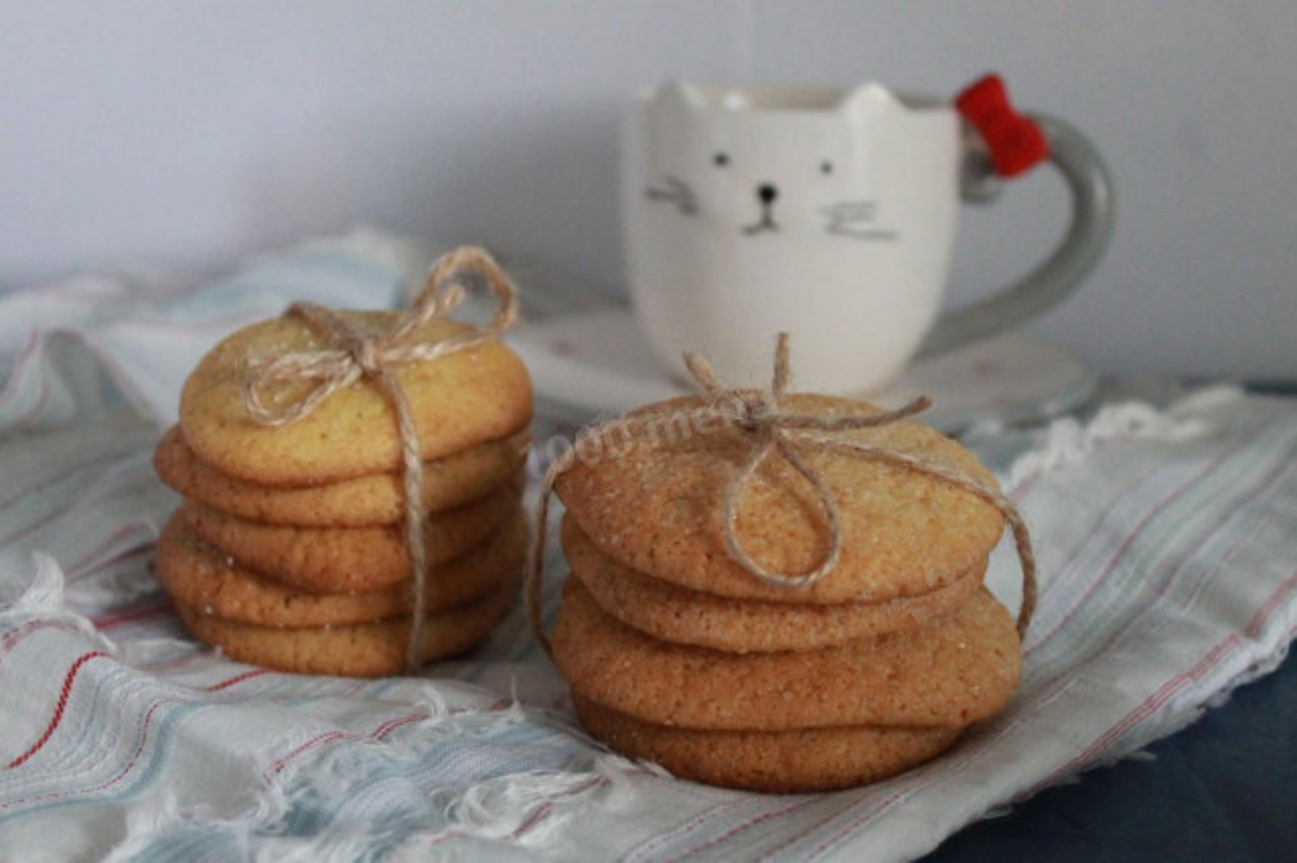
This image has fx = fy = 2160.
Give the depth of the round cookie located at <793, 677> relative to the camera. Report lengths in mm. The round cookie located at <793, 677> is at a depth of 353 millimetres.
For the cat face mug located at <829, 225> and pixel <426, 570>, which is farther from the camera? Between the cat face mug located at <829, 225> and pixel <426, 570>, the more distant from the lens is the cat face mug located at <829, 225>.
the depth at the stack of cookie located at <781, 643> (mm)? In this image, the depth of the stack of cookie located at <781, 643> is roughly 347 millimetres.
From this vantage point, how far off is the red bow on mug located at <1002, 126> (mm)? The red bow on mug located at <1002, 126> appears at a camera distance of 498 millimetres.
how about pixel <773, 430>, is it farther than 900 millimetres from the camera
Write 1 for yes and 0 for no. 0
